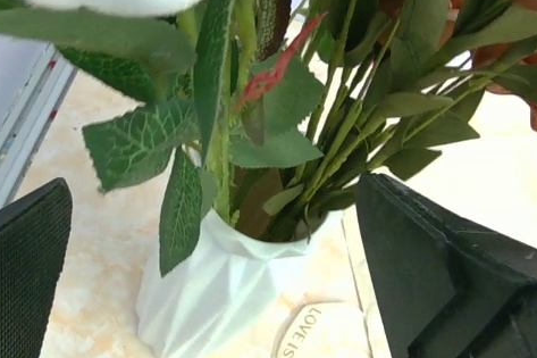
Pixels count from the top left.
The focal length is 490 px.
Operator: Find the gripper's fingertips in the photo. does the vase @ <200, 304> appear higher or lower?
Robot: Lower.
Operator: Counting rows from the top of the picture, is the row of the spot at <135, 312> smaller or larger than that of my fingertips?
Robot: Larger.
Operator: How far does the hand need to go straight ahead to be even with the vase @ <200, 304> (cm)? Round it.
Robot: Approx. 1 cm.
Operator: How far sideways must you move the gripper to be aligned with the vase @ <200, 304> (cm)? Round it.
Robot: Left 1 cm.
